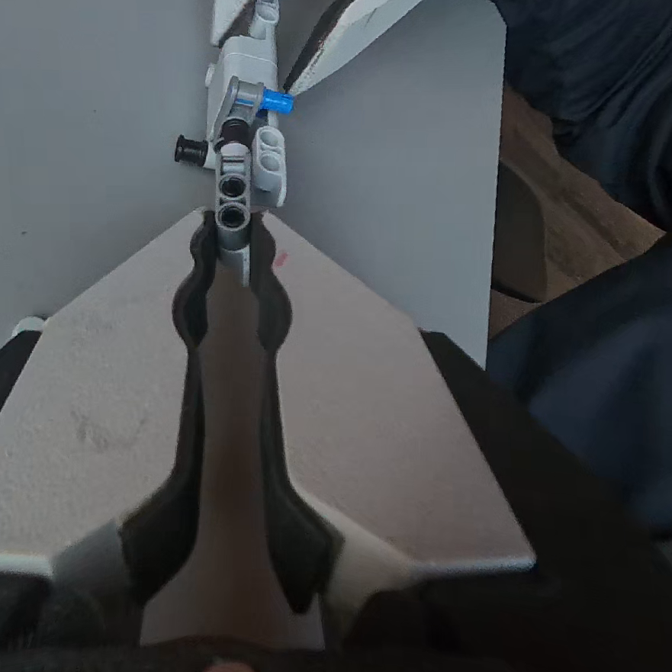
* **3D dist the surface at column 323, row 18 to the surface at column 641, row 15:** 24.5 centimeters
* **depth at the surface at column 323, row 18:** 17.3 centimeters
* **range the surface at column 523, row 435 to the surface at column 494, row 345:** 27.2 centimeters
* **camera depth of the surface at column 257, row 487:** 16.6 centimeters
